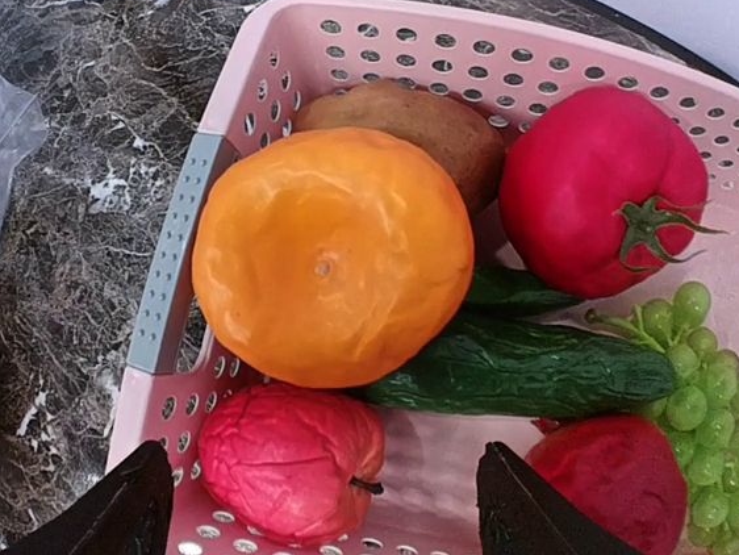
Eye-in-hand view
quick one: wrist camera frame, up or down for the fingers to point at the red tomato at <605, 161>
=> up
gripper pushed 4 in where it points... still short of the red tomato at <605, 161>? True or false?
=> false
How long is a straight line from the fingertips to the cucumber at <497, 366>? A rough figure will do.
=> roughly 3 in
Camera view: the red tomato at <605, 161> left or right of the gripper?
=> right
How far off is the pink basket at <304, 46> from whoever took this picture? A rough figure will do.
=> roughly 7 in
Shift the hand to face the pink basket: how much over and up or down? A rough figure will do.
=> 0 in to the left; 3 in up
